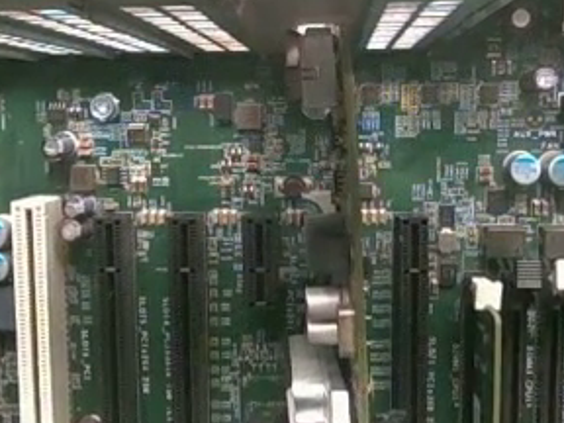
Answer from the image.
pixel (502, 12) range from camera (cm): 19.8
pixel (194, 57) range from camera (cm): 21.0
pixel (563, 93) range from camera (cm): 20.5
